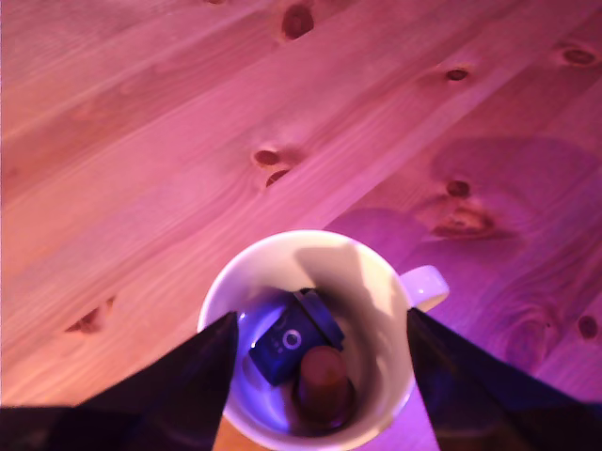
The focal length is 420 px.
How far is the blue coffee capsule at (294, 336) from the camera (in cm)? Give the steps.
True size: about 4.4 cm
Edge pixels: (254, 362), (330, 314)
Size in pixels = sqrt((330 - 254)^2 + (362 - 314)^2) = 90 px
Distance from the camera = focal length * true size / size in pixels = 420 * 4.4 / 90 = 20.5 cm
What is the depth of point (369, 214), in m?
0.271
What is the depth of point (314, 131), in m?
0.300
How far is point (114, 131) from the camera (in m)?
0.292
